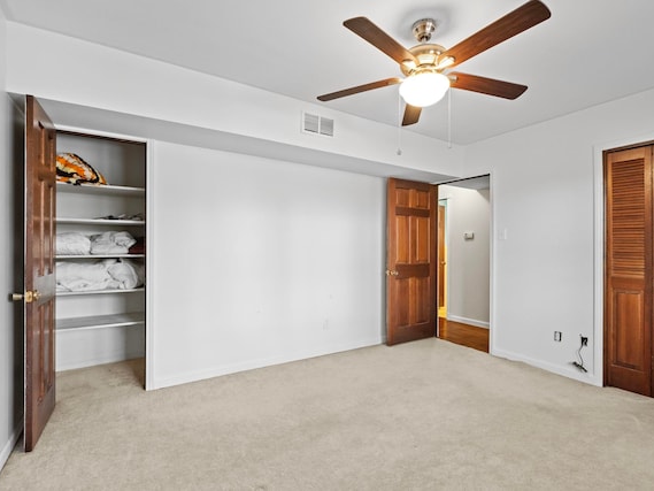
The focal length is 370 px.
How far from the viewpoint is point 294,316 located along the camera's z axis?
3.98 meters

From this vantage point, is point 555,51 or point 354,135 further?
point 354,135

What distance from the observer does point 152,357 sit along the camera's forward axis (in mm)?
3193

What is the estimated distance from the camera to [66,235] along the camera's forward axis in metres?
3.30

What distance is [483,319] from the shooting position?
5650 millimetres

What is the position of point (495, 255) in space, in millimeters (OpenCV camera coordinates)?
(1897, 115, 4134)

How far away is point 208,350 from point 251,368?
1.52 ft

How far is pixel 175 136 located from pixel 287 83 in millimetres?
1011

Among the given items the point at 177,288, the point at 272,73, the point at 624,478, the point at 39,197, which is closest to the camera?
the point at 624,478

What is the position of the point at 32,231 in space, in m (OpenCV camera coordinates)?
(-1.67, -0.08, 2.19)

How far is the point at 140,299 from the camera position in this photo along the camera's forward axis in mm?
3898

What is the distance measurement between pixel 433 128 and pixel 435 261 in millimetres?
1779

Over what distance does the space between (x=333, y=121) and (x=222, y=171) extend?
3.75ft

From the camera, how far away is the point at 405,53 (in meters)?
1.90

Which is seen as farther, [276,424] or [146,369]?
[146,369]

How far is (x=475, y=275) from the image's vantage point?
579 cm

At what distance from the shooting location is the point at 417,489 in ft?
6.06

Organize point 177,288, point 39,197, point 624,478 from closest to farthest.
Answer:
point 624,478 < point 39,197 < point 177,288

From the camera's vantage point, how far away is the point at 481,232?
5732 millimetres

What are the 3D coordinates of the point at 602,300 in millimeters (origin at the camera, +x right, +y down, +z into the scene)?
(2448, 489, 3239)

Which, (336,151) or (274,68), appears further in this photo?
(336,151)

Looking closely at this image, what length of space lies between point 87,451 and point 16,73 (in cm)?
226

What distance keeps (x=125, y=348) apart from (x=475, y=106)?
4145 mm
